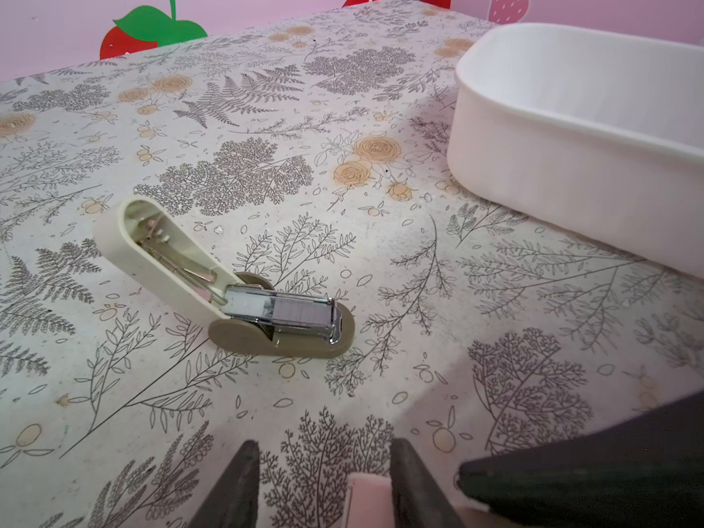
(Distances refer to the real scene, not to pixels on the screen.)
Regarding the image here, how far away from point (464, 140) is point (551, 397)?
0.488 feet

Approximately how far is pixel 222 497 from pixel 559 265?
8.17 inches

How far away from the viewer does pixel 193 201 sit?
218mm

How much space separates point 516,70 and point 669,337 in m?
0.21

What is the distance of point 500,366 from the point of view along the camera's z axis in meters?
0.16

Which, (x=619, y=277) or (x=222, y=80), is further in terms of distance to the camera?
(x=222, y=80)

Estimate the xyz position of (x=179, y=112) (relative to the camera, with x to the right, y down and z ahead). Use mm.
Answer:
(-165, -134, 297)

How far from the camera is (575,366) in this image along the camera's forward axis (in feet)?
0.53

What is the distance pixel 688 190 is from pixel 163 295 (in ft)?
0.79

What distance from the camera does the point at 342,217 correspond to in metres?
0.22

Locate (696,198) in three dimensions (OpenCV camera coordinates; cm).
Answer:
(16.2, -2.9, 16.7)

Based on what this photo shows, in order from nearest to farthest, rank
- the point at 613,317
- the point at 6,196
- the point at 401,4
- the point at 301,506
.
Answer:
the point at 301,506, the point at 613,317, the point at 6,196, the point at 401,4

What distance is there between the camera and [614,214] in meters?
0.19

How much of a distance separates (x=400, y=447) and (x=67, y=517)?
0.12m

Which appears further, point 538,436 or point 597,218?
point 597,218

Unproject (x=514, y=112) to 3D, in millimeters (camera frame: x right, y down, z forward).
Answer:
(85, -75, 180)

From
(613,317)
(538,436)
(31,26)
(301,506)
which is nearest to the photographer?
(301,506)

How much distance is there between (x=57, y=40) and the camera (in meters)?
0.36

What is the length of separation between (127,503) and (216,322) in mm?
68

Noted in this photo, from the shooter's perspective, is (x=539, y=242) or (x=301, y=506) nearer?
(x=301, y=506)

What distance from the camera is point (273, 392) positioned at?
141 mm

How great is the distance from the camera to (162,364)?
145 millimetres

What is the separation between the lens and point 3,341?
5.71 inches
